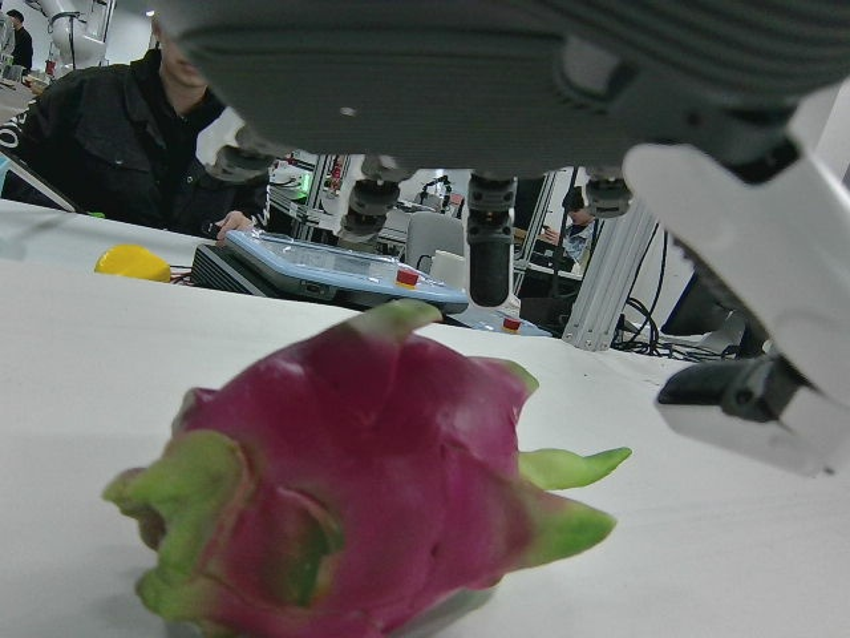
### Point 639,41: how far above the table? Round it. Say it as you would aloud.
eighteen centimetres

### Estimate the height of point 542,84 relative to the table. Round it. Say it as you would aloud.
seventeen centimetres

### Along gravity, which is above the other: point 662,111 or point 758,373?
point 662,111

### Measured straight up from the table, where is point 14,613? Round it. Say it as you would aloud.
zero centimetres

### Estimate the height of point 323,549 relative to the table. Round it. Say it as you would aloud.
seven centimetres

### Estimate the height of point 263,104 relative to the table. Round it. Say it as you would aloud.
sixteen centimetres

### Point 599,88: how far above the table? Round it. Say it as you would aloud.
seventeen centimetres

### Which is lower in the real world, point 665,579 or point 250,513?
point 665,579

